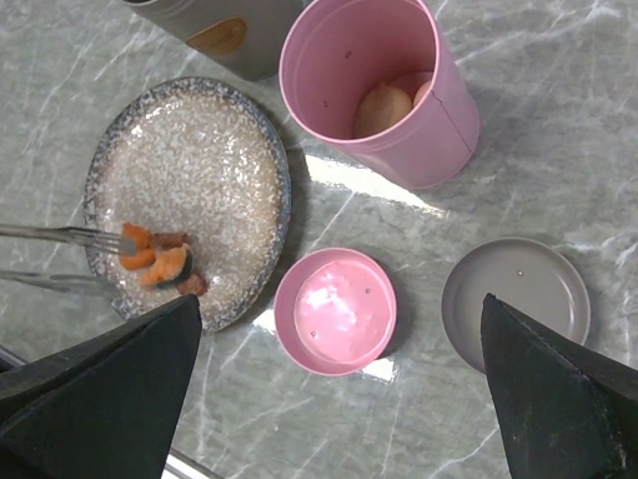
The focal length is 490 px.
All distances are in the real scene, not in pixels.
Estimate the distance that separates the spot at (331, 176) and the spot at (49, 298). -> 40.7 centimetres
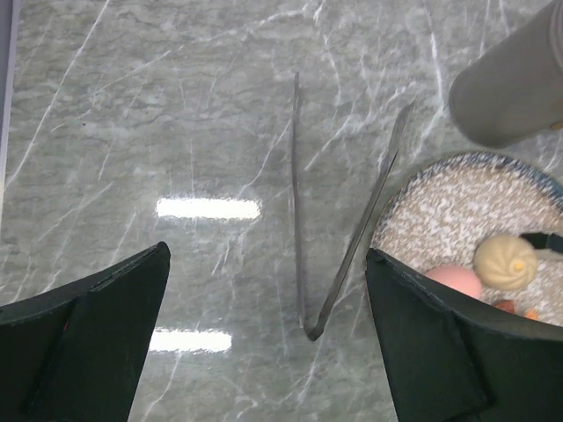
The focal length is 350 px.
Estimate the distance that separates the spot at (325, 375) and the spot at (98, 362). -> 31.4 centimetres
